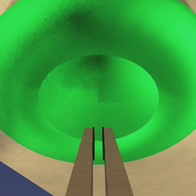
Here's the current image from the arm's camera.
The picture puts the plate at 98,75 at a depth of 11 centimetres.
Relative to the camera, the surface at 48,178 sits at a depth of 27 centimetres.
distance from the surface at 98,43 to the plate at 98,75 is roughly 3 centimetres
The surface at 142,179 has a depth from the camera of 27 centimetres.
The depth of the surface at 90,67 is 11 centimetres.
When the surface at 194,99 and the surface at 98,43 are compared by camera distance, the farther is the surface at 194,99.
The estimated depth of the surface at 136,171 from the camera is 25 centimetres.
